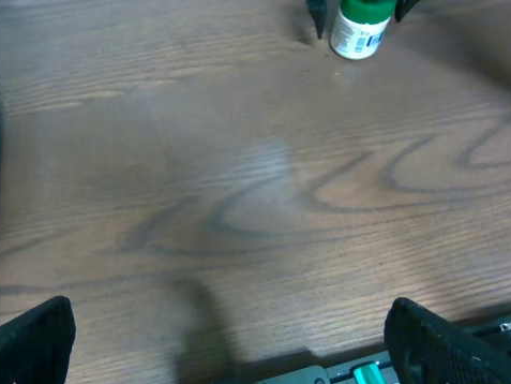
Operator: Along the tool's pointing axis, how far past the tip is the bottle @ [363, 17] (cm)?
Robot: 40.2 cm
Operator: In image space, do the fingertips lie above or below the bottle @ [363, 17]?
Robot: below
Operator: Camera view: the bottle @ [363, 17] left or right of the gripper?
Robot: right
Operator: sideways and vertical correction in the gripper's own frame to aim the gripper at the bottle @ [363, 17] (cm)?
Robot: right 16.7 cm and up 7.9 cm
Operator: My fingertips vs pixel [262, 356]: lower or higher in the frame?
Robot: higher
